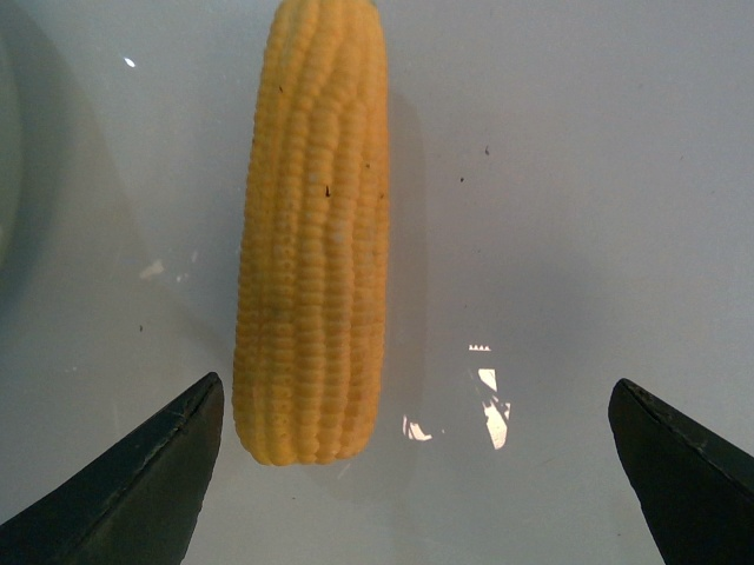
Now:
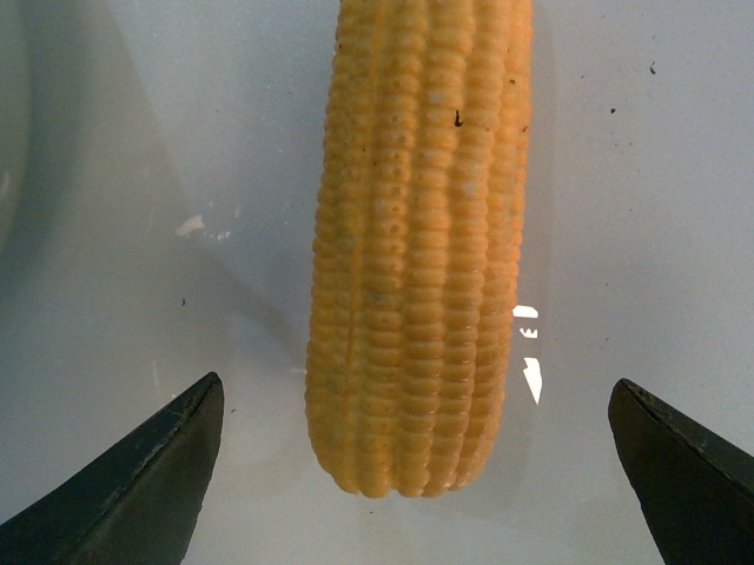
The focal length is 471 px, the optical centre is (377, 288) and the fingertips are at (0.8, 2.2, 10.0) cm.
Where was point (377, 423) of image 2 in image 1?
[279, 404]
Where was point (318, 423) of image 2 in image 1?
[240, 410]
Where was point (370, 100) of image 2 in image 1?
[271, 178]
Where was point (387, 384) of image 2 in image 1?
[285, 375]
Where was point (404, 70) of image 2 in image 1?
[293, 159]
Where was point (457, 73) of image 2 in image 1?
[327, 162]
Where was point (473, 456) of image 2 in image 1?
[352, 430]
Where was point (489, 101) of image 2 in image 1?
[350, 179]
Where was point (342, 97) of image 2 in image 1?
[254, 175]
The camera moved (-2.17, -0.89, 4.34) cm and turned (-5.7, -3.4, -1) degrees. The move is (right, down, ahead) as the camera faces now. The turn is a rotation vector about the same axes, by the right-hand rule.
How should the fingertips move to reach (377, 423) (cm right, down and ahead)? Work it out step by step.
Match in image 1: (279, 404)
Lens distortion: small
Corrected for the turn = (279, 404) rotated by (5.7, 3.4, 1) degrees = (308, 353)
Parallax in y = 353 - 423 = -70 px
Pixels from centre = 353 - 288 = 65 px
Depth = (focal length × move down - pixels from centre × move ahead) / parallax = (471 × (-0.89) - 65 × 4.34) / (-70) = (-419.19 - 282.1) / (-70) = -701.29 / (-70) = 10.0 cm
Right of the camera = (x - centre x) × depth / focal length = (377 - 377) × 10.0 / 471 = 0.0 cm
Down from the camera = (y - centre y) × depth / focal length = (423 - 288) × 10.0 / 471 = 2.9 cm
Offset = (right, down, depth) - fingertips = (0.0, 2.9, 10.0) - (0.8, 2.2, 10.0) = (-0.8, 0.7, 0.0) cm
Between the fingers? yes
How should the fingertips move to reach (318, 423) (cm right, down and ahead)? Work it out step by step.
Match in image 1: (240, 410)
Lens distortion: small
Corrected for the turn = (240, 410) rotated by (5.7, 3.4, 1) degrees = (271, 358)
Parallax in y = 358 - 423 = -65 px
Pixels from centre = 358 - 288 = 70 px
Depth = (focal length × move down - pixels from centre × move ahead) / parallax = (471 × (-0.89) - 70 × 4.34) / (-65) = (-419.19 - 303.8) / (-65) = -722.99 / (-65) = 11.1 cm
Right of the camera = (x - centre x) × depth / focal length = (318 - 377) × 11.1 / 471 = -1.4 cm
Down from the camera = (y - centre y) × depth / focal length = (423 - 288) × 11.1 / 471 = 3.2 cm
Offset = (right, down, depth) - fingertips = (-1.4, 3.2, 11.1) - (0.8, 2.2, 10.0) = (-2.2, 1.0, 1.1) cm
Between the fingers? maybe
